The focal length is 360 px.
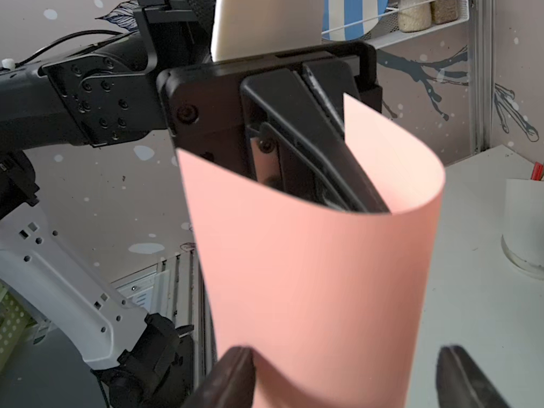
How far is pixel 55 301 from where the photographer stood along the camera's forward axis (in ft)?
1.50

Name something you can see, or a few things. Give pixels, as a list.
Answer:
- curled paper (317, 272)

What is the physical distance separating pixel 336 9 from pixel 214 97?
0.56 meters

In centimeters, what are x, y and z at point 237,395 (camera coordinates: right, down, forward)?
(-0.7, 4.0, 9.2)

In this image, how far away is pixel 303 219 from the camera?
0.08 m

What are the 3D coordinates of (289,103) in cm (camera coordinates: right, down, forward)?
(0.7, -3.5, 13.1)

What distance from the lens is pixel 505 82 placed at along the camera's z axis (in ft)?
2.33

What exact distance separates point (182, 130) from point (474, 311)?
53.7 cm

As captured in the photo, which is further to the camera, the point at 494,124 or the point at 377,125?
the point at 494,124

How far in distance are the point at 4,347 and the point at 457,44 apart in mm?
1045

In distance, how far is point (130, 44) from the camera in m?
0.27

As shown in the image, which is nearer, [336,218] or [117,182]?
[336,218]

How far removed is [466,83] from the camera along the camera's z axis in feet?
2.54

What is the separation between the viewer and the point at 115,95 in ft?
0.82

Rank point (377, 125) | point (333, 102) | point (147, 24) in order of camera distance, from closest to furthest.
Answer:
point (377, 125), point (333, 102), point (147, 24)

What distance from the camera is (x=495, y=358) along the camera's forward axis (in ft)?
1.52

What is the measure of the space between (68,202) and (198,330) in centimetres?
33.9

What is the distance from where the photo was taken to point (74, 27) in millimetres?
624
